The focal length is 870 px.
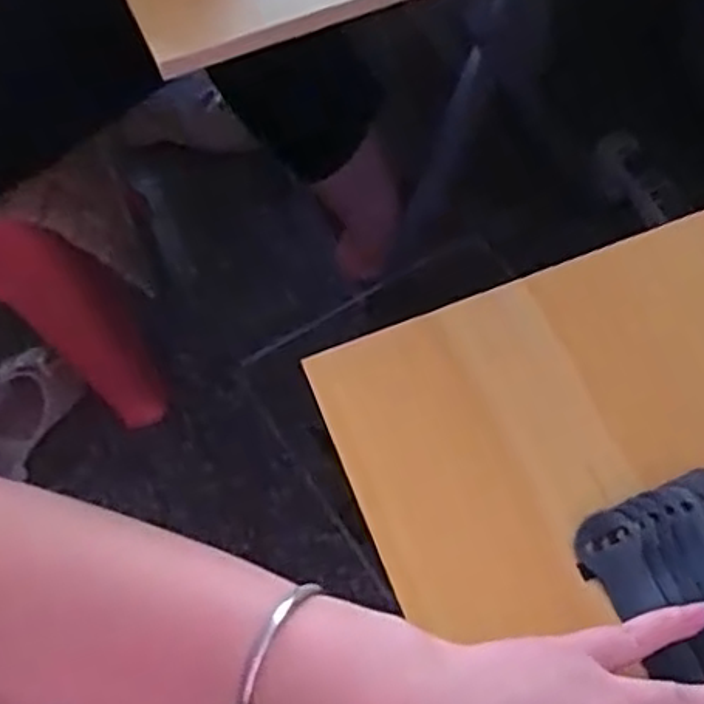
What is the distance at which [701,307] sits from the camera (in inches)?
17.26

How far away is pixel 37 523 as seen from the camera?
33.7 cm

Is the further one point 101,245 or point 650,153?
point 650,153

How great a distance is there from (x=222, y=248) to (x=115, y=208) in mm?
228

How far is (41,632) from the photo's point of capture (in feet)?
1.096

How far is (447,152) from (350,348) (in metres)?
0.573

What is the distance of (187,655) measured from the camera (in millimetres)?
323

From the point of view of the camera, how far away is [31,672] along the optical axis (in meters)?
0.333

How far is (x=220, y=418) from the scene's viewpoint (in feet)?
3.110

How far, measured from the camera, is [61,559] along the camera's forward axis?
334mm

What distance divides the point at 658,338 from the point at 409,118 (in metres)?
0.563

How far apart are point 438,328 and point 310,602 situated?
180mm

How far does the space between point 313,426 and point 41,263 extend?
1.006 ft

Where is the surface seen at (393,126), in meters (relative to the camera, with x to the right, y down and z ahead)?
(0.048, -0.243, 0.950)

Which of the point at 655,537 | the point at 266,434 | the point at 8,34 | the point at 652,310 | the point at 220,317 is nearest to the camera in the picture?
the point at 655,537

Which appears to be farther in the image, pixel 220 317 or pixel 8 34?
pixel 220 317

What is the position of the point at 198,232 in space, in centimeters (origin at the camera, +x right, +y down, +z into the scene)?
(-16.9, -13.4, 102.7)

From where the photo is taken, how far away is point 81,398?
1048 millimetres

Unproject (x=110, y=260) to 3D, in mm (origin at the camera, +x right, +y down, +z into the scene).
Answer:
(-218, -83, 845)

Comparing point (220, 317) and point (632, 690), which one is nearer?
point (632, 690)

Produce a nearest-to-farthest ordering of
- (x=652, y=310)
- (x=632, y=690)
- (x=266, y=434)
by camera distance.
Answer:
(x=632, y=690), (x=652, y=310), (x=266, y=434)

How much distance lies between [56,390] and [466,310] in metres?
0.726

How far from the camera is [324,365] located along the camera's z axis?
0.447 m
